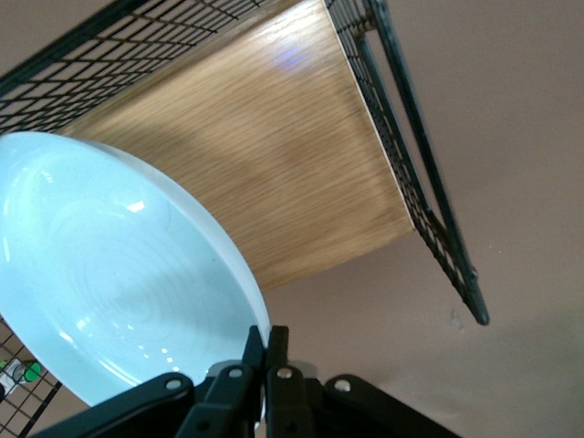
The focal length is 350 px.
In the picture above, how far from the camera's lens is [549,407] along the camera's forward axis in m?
0.549

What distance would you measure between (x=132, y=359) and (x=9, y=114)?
0.144 metres

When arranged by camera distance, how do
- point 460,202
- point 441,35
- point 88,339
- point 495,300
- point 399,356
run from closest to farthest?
point 88,339 < point 441,35 < point 460,202 < point 495,300 < point 399,356

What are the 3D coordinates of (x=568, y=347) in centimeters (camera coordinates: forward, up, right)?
(49.0, -17.8, 38.4)

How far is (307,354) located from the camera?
497 millimetres

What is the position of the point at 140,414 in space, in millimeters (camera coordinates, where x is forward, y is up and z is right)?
(97, -54, -43)

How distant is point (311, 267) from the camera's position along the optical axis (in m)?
0.240

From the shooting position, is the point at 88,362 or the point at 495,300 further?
the point at 495,300

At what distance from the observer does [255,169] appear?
0.206 meters

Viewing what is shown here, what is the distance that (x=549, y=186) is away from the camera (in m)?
0.381

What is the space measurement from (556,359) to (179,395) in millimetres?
589

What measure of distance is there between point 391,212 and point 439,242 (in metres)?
0.057

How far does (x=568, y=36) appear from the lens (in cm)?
31.5

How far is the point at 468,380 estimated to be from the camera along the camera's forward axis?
52.3 cm

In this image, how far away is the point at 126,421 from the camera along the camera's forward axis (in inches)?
3.73

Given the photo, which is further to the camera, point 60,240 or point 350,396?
point 60,240

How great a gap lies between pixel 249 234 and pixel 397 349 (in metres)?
0.359
